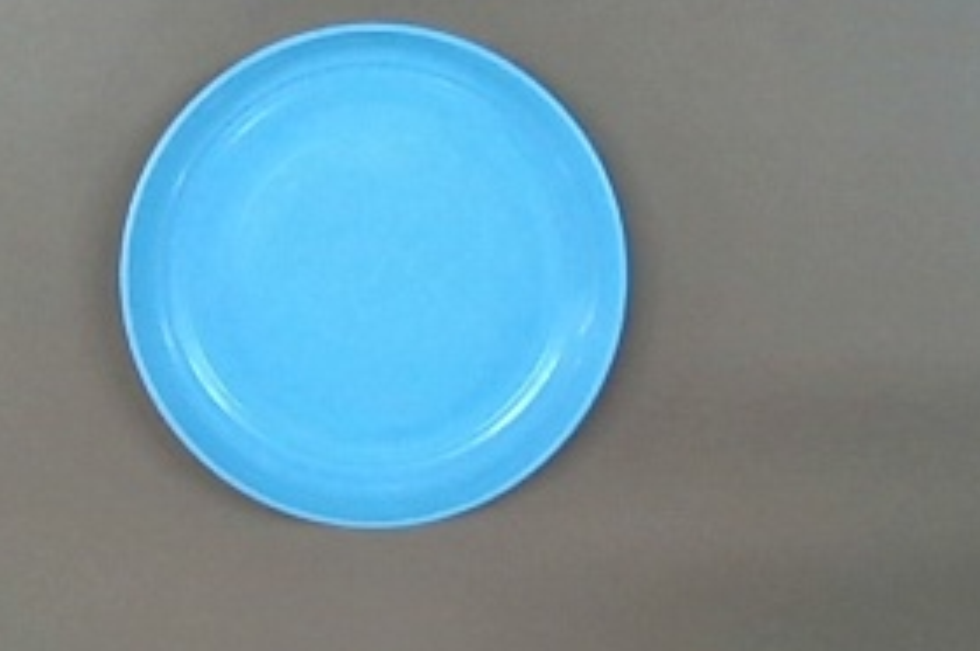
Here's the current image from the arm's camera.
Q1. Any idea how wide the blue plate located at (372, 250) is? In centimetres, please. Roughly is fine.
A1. 20

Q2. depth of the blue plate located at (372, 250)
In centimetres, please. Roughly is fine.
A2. 55

